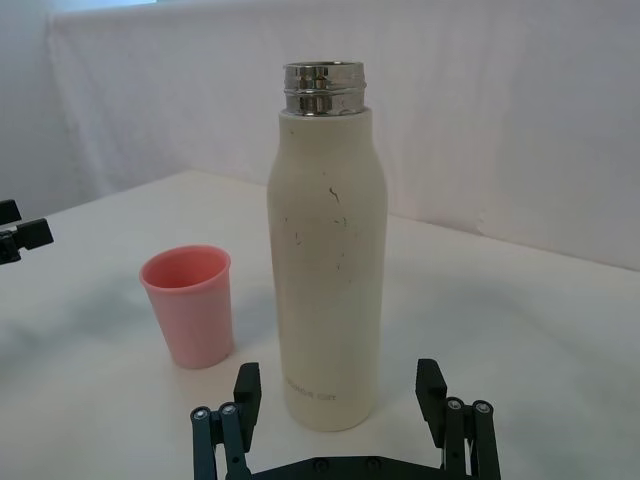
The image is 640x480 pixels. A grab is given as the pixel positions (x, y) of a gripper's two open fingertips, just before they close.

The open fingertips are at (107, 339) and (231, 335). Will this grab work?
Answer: No

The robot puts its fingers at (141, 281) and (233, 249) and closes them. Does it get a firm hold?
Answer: No

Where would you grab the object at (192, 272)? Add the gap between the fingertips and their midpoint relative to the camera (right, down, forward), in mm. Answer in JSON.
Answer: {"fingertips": [[132, 309], [246, 283]], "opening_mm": 88, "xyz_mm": [-104, 40, 313]}

